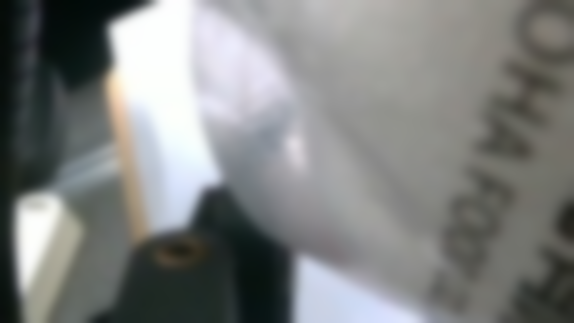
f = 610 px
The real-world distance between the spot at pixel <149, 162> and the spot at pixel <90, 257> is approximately 99 cm.
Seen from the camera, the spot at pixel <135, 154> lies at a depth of 32 cm.
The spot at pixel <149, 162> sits 31 cm from the camera.
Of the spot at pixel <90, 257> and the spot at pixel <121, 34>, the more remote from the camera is the spot at pixel <90, 257>.
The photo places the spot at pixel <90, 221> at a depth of 129 cm.
